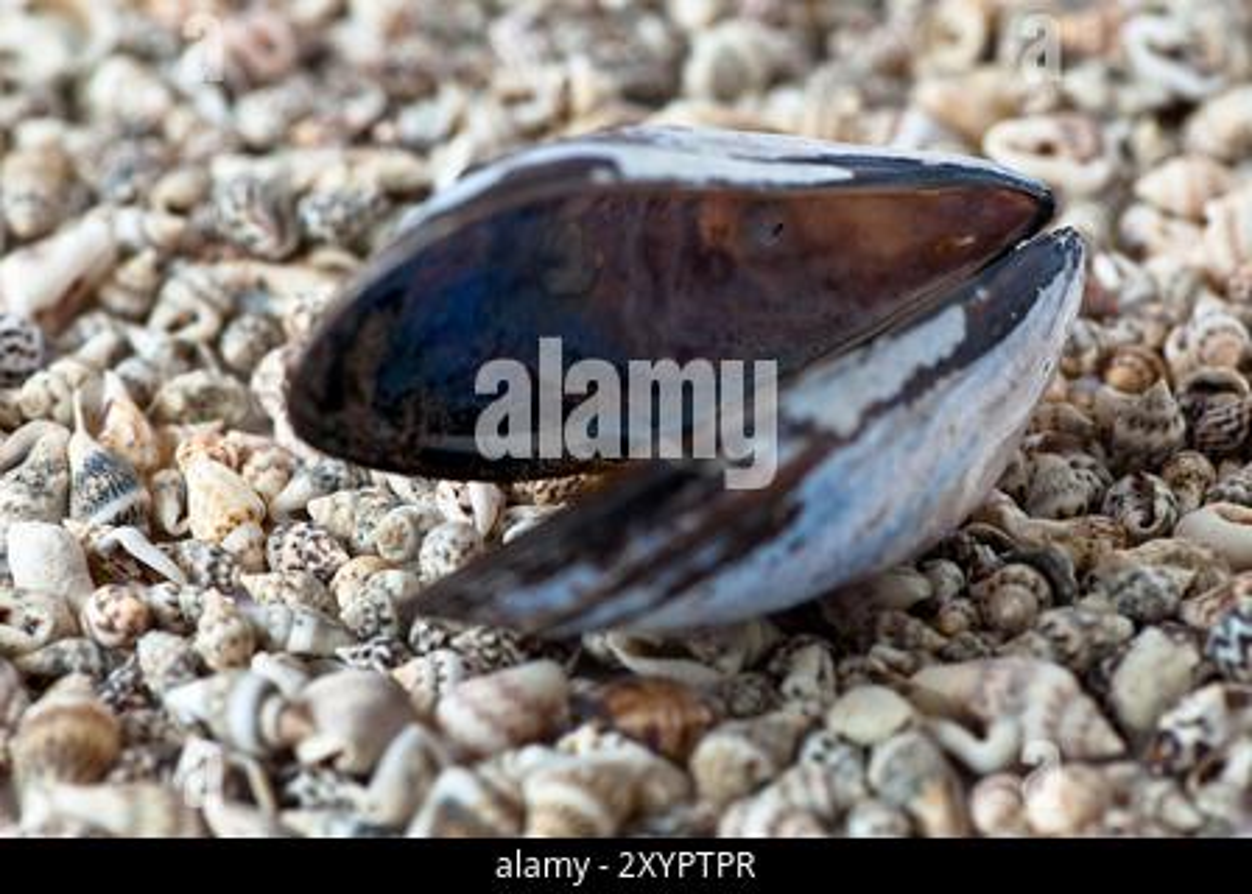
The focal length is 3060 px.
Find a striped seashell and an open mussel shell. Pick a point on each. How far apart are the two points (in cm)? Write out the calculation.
Striped seashell: at (1015, 705), depth ≈ 18.9 cm
Open mussel shell: at (716, 280), depth ≈ 20.8 cm
Difference in the image plane ≈ 3.3 cm
Depth difference = 20.8 - 18.9 = 1.9 cm
Distance = sqrt(difference in the image plane^2 + depth difference^2) = sqrt(3.3^2 + 1.9^2) = 3.8 cm
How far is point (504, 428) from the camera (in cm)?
20.6
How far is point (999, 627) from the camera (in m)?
0.198
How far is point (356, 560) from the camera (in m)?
0.208
